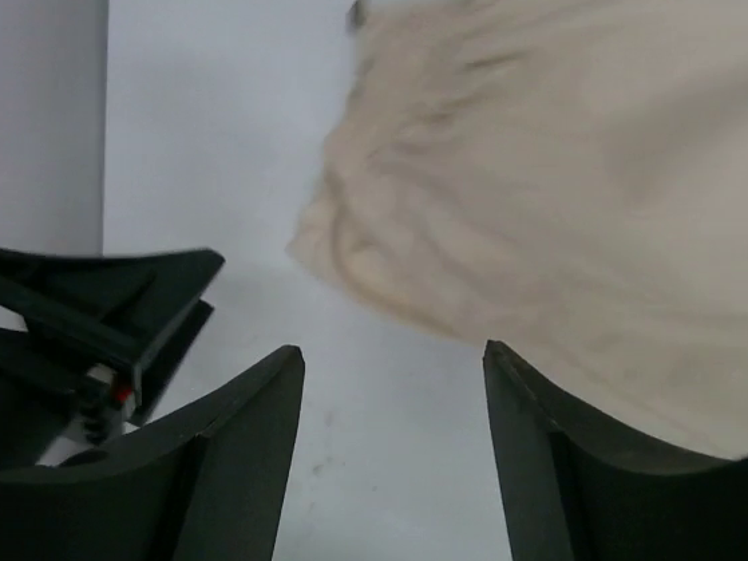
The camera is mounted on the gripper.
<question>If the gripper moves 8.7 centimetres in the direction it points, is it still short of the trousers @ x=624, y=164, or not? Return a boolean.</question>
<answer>true</answer>
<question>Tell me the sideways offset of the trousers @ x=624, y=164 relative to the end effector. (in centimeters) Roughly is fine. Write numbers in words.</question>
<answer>right: thirteen centimetres</answer>
